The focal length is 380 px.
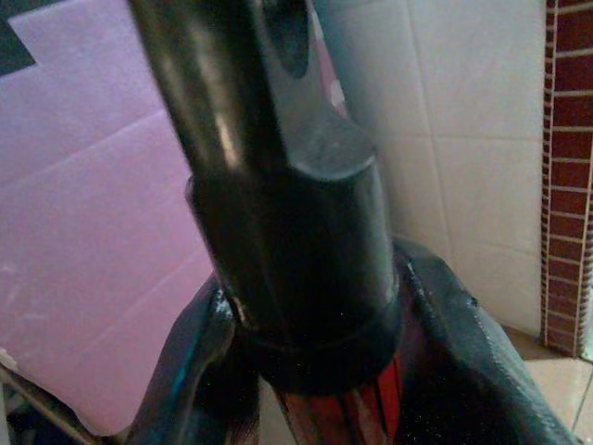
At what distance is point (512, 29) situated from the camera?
47.6cm

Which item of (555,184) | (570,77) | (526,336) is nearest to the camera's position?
(570,77)

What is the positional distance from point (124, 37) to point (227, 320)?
41.2 cm

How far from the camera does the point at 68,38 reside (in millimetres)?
349

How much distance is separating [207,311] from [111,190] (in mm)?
383

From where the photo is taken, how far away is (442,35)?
0.546m

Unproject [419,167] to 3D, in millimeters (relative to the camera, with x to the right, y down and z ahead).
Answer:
(234, -100, 736)

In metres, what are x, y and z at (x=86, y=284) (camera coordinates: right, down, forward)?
(-0.230, 0.071, 0.397)

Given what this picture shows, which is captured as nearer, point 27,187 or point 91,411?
point 27,187

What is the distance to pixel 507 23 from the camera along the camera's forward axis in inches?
18.76

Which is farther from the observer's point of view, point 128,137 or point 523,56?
point 523,56

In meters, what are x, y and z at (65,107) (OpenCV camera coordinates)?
(-0.227, -0.107, 0.357)

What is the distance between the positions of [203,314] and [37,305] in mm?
401

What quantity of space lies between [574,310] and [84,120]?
2.709 feet

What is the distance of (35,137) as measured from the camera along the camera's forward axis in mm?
346

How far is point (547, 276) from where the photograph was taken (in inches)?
26.40

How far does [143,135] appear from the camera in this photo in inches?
16.11

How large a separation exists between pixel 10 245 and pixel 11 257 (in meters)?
0.012

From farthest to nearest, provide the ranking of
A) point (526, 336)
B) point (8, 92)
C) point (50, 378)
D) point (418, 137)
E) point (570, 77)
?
point (526, 336) > point (418, 137) > point (570, 77) > point (50, 378) > point (8, 92)

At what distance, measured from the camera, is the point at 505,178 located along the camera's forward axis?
0.611 metres

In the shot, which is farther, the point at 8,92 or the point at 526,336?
the point at 526,336

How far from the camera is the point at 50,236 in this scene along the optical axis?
367 millimetres
